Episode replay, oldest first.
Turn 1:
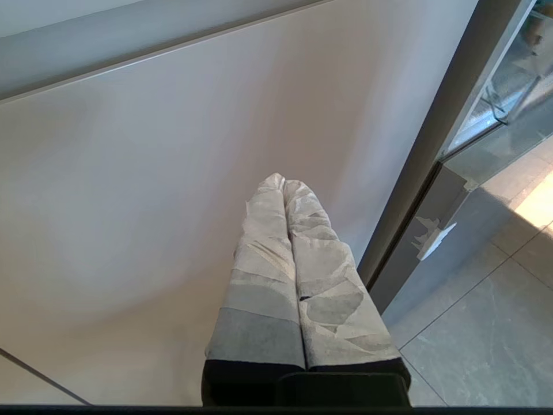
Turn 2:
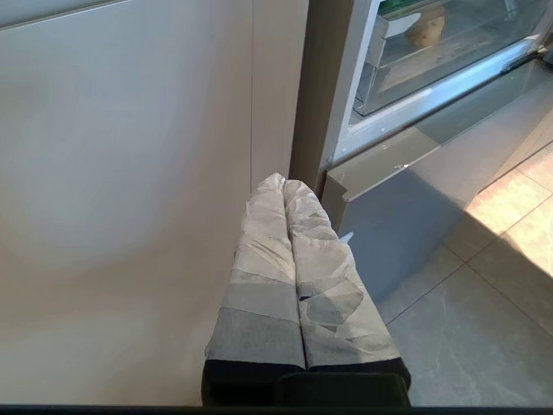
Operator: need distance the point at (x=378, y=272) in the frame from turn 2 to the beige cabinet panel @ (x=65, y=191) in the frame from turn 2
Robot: 764mm
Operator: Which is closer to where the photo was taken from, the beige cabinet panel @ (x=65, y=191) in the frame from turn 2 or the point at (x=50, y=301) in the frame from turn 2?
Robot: The beige cabinet panel @ (x=65, y=191) in the frame from turn 2
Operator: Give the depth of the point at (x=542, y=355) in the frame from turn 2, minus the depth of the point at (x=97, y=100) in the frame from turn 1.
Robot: 983mm
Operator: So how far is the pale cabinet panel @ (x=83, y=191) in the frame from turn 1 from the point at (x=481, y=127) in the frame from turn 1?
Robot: 562mm
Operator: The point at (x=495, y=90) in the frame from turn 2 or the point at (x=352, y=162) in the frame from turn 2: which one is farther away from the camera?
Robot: The point at (x=495, y=90) in the frame from turn 2
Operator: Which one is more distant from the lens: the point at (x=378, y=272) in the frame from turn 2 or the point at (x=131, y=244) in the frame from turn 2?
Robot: The point at (x=378, y=272) in the frame from turn 2
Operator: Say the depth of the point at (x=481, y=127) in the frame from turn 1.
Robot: 580mm
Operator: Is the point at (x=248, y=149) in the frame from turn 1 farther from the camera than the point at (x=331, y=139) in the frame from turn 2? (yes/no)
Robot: No
